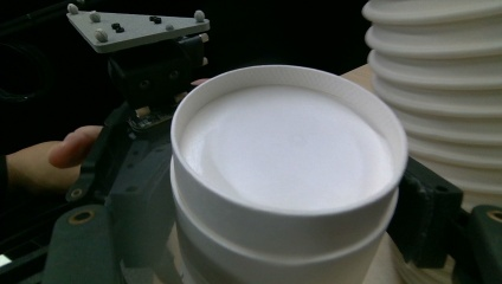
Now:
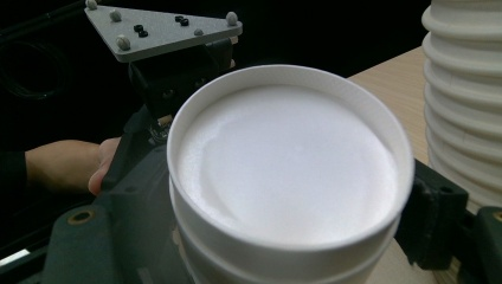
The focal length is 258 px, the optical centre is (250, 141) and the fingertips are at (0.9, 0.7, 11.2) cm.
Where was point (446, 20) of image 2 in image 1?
[385, 9]
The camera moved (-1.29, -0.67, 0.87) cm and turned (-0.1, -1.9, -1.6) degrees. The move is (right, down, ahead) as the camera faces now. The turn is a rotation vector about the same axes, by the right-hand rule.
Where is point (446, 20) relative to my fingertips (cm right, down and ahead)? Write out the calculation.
Match in image 1: (385, 9)
Lens distortion: small
Corrected for the turn = (385, 9) rotated by (0.1, 1.9, 1.6) degrees = (400, 10)
Disparity in x = 400 - 446 = -46 px
Pixels from centre = 400 - 250 = 150 px
Depth = (focal length × move right - pixels from centre × move ahead) / disparity = (258 × (-1.29) - 150 × 0.87) / (-46) = (-332.82 - 130.5) / (-46) = -463.32 / (-46) = 10.1 cm
Right of the camera = (x - centre x) × depth / focal length = (446 - 250) × 10.1 / 258 = 7.7 cm
Down from the camera = (y - centre y) × depth / focal length = (20 - 141) × 10.1 / 258 = -4.7 cm
From the fingertips = (right, down, depth) - fingertips = (7.7, -4.7, 10.1) - (0.9, 0.7, 11.2) = (6.8, -5.4, -1.1) cm
Between the fingers? no
